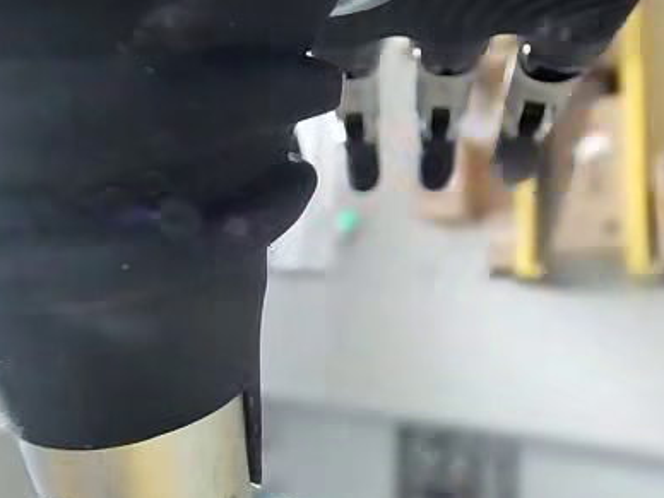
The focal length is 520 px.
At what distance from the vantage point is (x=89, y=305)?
0.219ft

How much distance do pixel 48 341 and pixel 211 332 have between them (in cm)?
2.1

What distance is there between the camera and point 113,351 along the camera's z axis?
0.073 meters

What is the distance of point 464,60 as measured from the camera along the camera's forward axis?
0.368ft

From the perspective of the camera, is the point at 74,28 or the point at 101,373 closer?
the point at 74,28

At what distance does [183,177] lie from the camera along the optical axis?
65 mm

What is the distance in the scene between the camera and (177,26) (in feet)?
0.179

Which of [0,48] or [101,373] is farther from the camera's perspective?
[101,373]

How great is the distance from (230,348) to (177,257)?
2.4cm

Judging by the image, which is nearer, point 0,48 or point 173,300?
point 0,48

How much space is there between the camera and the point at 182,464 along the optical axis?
89 mm

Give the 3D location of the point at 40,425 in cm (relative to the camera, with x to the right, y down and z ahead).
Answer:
(-4.2, 2.5, 7.8)

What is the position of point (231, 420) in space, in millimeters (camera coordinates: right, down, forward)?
(-17, 30, 93)

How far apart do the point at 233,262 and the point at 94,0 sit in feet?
0.116

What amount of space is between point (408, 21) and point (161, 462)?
8.9cm

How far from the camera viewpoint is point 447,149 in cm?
16.9

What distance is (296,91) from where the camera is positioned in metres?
0.071

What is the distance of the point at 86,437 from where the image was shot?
0.261ft

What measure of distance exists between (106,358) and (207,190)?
0.027 meters

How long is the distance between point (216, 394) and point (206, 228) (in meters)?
0.033

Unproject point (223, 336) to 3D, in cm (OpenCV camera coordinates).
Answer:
(-1.7, 1.3, 8.1)
